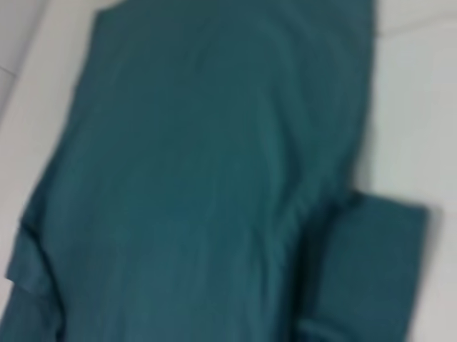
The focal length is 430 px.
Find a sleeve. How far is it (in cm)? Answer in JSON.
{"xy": [358, 295], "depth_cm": 30.7}
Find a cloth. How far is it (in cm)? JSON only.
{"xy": [194, 214], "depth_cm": 44.2}
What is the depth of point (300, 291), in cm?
33.4
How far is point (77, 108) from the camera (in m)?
0.706
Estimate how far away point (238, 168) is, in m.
0.428
